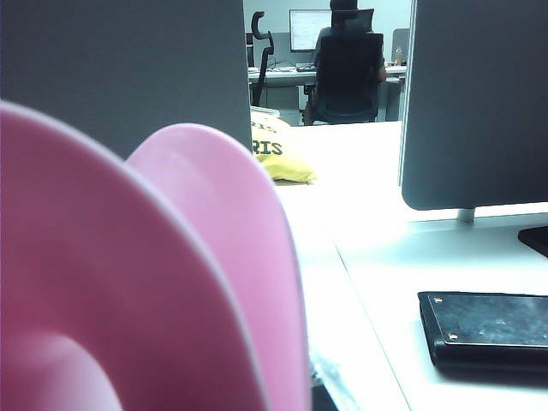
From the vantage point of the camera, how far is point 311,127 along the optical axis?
1202 millimetres

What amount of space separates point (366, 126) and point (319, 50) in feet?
6.709

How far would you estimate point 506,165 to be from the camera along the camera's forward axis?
53.0cm

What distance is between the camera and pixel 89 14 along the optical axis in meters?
0.423

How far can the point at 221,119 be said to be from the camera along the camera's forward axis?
47.7 centimetres

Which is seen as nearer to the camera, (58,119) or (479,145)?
(58,119)

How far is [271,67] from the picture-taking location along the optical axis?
3.581 metres

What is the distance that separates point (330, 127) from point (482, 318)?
0.933m

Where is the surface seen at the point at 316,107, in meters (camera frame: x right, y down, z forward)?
(0.309, -0.798, 3.213)

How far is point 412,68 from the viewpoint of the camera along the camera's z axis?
1.562 feet

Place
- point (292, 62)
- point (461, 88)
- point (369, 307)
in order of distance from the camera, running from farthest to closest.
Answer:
point (292, 62) → point (461, 88) → point (369, 307)

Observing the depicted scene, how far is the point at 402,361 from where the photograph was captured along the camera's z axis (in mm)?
320

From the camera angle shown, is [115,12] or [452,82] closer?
[115,12]

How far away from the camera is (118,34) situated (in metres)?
0.433

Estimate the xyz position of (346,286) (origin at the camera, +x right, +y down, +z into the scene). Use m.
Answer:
(0.073, 0.089, 0.423)

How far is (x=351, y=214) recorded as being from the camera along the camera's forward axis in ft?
1.963

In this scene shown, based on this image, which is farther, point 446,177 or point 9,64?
point 446,177

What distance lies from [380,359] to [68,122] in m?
0.427

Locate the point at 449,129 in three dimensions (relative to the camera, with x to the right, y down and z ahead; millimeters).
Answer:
(220, -96, 506)

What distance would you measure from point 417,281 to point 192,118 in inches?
12.67

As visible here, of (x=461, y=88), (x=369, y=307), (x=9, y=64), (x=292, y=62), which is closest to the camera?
(x=369, y=307)

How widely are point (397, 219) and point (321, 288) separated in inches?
8.44

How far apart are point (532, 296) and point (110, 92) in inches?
19.01
